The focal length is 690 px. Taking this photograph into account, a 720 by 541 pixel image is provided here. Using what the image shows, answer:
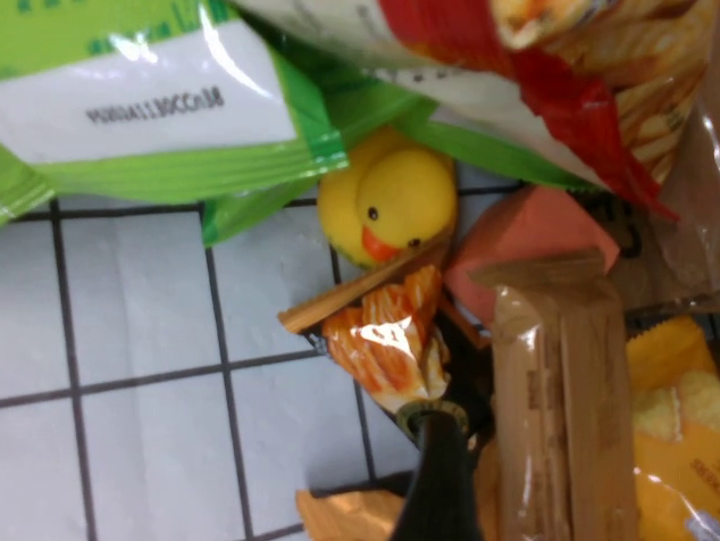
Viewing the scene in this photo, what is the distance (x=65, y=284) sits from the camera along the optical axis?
7.36 inches

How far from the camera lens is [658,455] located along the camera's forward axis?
0.654 ft

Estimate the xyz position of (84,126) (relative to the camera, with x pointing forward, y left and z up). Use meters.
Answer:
(0.126, 0.050, 0.026)

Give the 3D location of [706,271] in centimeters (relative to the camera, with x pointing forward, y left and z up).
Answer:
(19.0, -9.4, 0.0)

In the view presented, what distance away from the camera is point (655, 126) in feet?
0.548

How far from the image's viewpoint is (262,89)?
117mm

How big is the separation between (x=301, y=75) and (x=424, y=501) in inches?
2.89

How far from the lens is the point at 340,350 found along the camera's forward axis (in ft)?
0.651

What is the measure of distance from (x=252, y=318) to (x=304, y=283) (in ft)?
0.066

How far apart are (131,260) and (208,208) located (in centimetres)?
3.0

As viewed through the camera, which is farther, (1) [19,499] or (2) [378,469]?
(2) [378,469]

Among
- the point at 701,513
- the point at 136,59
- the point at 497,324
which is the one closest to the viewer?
the point at 136,59

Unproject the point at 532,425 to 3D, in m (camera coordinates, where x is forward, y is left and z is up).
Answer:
(0.161, -0.040, -0.036)

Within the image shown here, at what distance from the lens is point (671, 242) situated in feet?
0.653

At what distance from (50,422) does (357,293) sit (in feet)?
0.287

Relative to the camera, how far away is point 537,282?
171 millimetres

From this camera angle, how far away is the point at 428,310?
0.199m

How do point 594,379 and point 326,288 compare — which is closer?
point 594,379

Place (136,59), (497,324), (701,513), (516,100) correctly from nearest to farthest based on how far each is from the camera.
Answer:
(136,59), (516,100), (497,324), (701,513)

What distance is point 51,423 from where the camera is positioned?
0.584 ft

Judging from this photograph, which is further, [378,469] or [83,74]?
[378,469]

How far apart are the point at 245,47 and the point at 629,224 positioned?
0.147 meters

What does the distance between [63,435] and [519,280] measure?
12.3 cm
